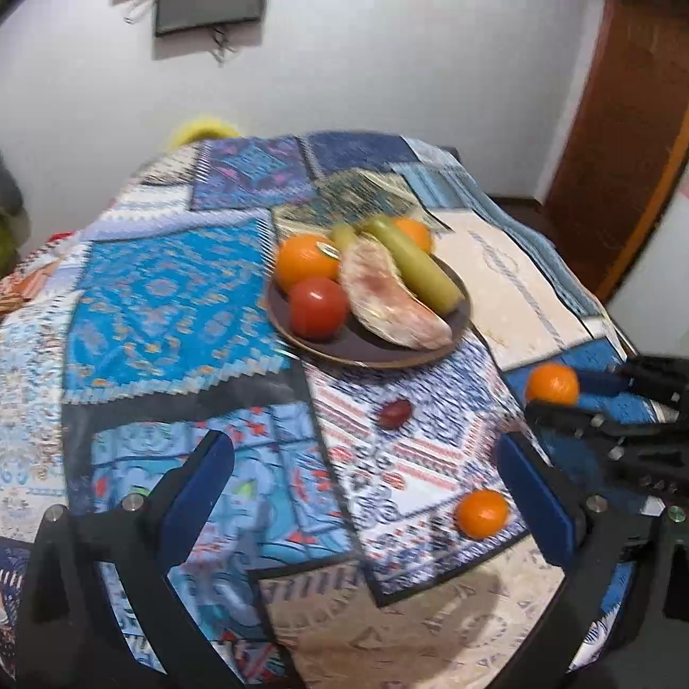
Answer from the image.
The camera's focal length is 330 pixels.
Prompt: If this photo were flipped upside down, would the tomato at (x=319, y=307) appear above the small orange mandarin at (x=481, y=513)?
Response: No.

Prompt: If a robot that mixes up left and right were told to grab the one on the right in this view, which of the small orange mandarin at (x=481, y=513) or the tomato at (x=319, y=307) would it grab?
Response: The tomato.

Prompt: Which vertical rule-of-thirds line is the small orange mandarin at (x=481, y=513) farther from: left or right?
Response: Left.

